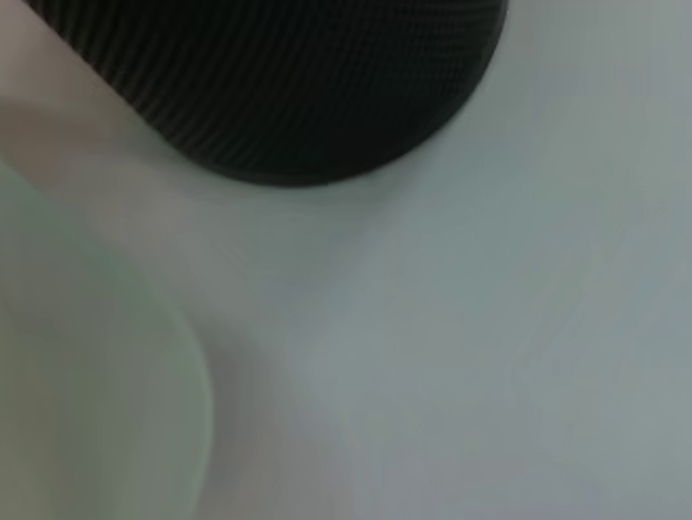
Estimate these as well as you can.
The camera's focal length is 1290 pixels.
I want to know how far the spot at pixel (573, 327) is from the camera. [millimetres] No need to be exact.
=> 226 millimetres
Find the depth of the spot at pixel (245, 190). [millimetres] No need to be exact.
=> 248 millimetres
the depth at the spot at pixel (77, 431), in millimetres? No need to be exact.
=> 225 millimetres
